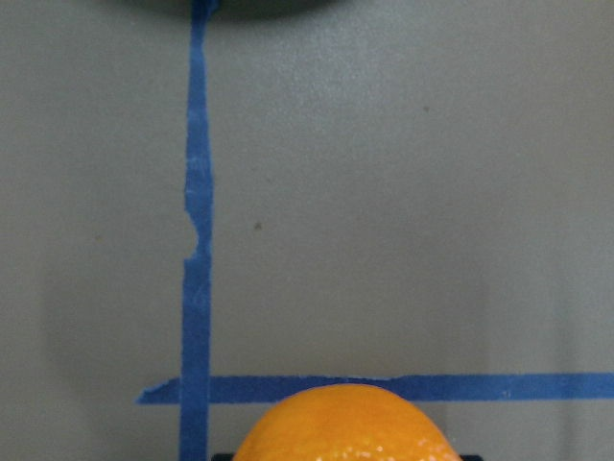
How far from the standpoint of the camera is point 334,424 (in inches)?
4.90

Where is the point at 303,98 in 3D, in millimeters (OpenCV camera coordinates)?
(-2, -47, 158)

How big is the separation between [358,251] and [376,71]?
2.57 inches

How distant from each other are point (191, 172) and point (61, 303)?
0.205 ft

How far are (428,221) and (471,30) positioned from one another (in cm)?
7.3

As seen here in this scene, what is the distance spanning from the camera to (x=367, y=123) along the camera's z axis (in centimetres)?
16.0

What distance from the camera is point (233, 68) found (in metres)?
0.157

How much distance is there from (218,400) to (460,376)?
0.285ft

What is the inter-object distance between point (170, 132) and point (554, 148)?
14.1 centimetres

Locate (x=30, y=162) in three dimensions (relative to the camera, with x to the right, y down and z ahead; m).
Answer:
(-0.095, -0.023, 0.151)

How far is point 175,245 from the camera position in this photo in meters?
0.154

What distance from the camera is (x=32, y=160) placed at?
5.94 inches

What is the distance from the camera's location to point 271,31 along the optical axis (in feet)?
0.518

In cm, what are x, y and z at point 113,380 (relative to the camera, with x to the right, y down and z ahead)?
(-6.7, 5.2, 15.2)

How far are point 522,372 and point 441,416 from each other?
3.4cm

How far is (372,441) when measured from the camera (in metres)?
0.120

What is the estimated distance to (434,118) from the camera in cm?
16.2

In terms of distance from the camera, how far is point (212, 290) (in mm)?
155
